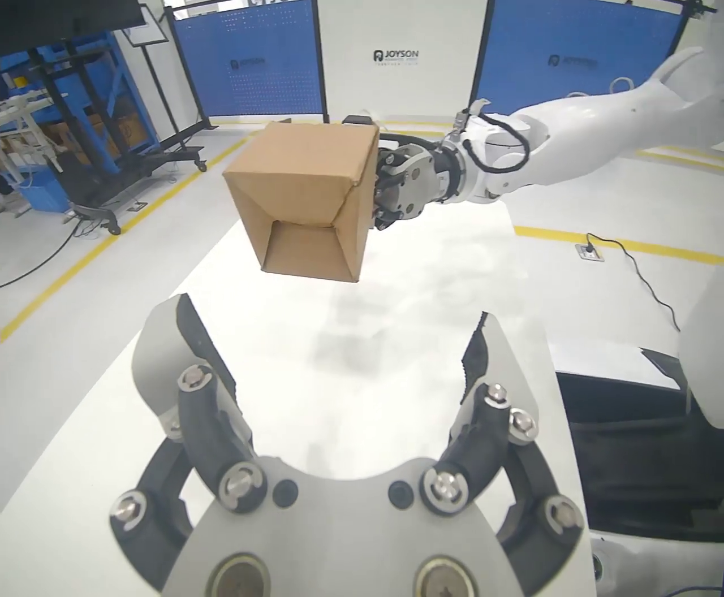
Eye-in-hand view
How far off is the point at [54, 246] from the point at [492, 82]?
1. 3.72 m
2. 7.49 m
3. 1.85 m

1

am i right that the point at [548, 420] is further from camera than the point at [54, 246]
1. No
2. Yes

1

Which one is deeper in the image, the point at [552, 457] or the point at [276, 113]?
1. the point at [276, 113]
2. the point at [552, 457]

1

